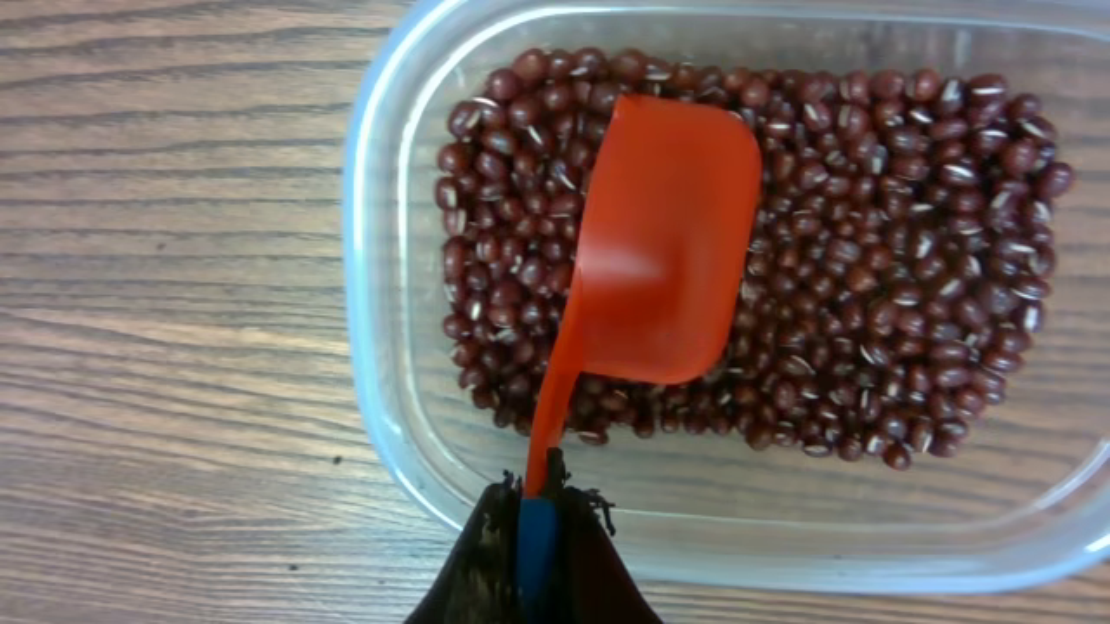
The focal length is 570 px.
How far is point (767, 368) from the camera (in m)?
0.141
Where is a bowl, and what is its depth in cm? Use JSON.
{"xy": [737, 517], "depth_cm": 19.2}
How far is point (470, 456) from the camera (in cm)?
19.0
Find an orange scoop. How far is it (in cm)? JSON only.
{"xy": [672, 196], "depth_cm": 11.0}
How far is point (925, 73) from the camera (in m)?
0.122
